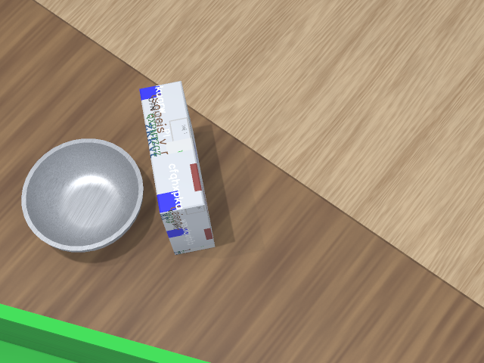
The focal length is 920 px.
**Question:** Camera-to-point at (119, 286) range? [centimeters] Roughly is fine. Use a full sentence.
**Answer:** Along the camera's viewing axis, the point at (119, 286) is 60 cm out.

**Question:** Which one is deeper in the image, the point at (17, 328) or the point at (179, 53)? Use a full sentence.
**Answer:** Of the two, the point at (179, 53) and the point at (17, 328), the farther is the point at (179, 53).

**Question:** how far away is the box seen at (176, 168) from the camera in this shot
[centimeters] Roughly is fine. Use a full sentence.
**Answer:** From the viewpoint of this photo, the box seen at (176, 168) is 56 cm away.

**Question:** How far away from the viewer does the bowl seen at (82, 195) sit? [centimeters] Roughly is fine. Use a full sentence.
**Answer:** From the look of it, the bowl seen at (82, 195) is 63 cm from the camera.

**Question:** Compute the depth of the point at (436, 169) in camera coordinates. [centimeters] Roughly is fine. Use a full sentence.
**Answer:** The point at (436, 169) has a depth from the camera of 132 cm.

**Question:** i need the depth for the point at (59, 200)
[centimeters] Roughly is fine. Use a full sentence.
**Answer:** The depth of the point at (59, 200) is 63 cm.

